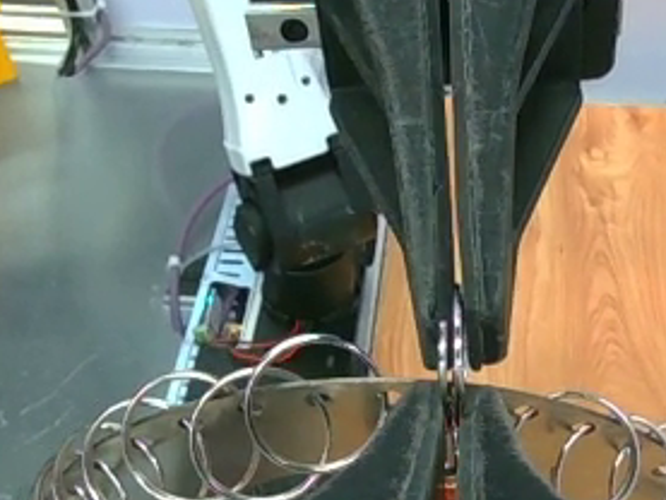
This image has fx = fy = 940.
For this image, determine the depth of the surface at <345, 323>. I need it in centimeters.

66 centimeters.

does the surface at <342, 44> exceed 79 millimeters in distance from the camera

Yes.

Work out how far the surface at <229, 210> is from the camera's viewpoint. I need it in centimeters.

76 centimeters.

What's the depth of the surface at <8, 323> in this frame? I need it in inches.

28 inches.

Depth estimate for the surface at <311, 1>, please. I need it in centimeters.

20 centimeters.

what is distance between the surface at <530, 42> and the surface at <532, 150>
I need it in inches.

1 inch.

